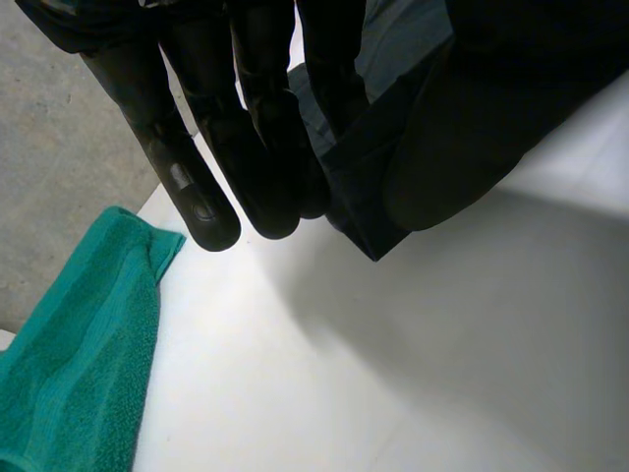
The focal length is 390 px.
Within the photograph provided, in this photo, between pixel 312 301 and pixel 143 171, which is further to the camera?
pixel 143 171

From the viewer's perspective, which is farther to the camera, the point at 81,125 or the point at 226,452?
the point at 81,125

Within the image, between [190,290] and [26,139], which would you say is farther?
[26,139]

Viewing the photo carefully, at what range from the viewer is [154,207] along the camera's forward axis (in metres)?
0.497

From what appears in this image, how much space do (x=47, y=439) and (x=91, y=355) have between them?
0.183 feet

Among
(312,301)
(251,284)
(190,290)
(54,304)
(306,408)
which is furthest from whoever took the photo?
(54,304)

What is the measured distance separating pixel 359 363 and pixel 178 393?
0.112 meters

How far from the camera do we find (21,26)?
0.452 metres

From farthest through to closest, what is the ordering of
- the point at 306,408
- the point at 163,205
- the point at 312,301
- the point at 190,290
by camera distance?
the point at 163,205 → the point at 190,290 → the point at 312,301 → the point at 306,408

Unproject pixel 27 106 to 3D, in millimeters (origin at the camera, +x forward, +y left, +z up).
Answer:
(477, 360, 166)

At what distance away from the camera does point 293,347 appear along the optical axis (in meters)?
0.172

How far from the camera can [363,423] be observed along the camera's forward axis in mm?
136

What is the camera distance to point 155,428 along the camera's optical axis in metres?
0.202

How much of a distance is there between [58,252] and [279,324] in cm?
50.0

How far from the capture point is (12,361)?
0.976ft

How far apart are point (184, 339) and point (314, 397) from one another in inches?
4.46

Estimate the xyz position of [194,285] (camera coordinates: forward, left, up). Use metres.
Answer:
(0.264, 0.083, -0.032)

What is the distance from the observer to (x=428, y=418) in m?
0.126

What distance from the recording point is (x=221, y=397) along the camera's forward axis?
181 millimetres

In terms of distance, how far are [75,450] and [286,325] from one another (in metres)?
0.163

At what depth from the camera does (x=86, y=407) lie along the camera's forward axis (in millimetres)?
241

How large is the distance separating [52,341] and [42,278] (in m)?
0.302

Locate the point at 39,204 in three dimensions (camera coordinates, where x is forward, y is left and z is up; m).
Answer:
(0.515, 0.371, 0.048)
